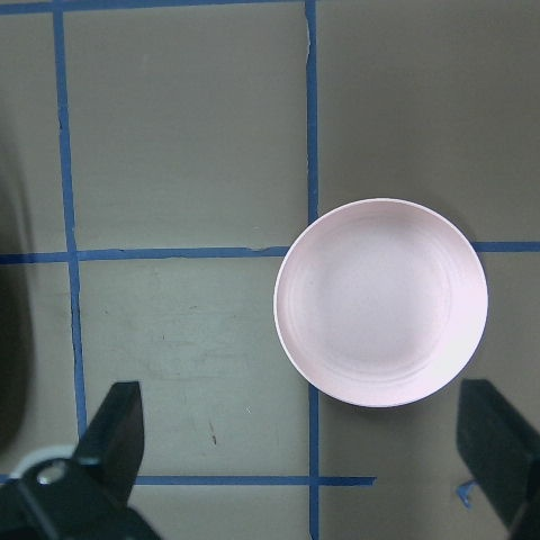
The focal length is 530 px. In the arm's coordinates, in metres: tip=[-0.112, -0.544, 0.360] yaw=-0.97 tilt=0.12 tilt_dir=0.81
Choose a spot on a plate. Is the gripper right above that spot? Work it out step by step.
Plate: pixel (380, 287)
Spot straight below the gripper: (291, 276)
Offset right in the picture ≈ 0.086 m
Offset up in the picture ≈ -0.012 m
Picture right, in the arm's axes = (cos(yaw), sin(yaw)) = (cos(-0.97), sin(-0.97)) = (0.565, -0.825)
Picture up, in the arm's axes = (-sin(yaw), cos(yaw)) = (0.825, 0.565)
Move = offset right × picture right + offset up × picture up = 0.086 × (0.565, -0.825) + (-0.012) × (0.825, 0.565) = (0.039, -0.078) m
Goal = tip + move = (-0.112, -0.544) + (0.039, -0.078) = (-0.073, -0.622) m
Distance to move = √(0.039² + (-0.078)²) = 0.087 m
Lined up (within 0.02 m)? 0.087 ≥ 0.02, so no
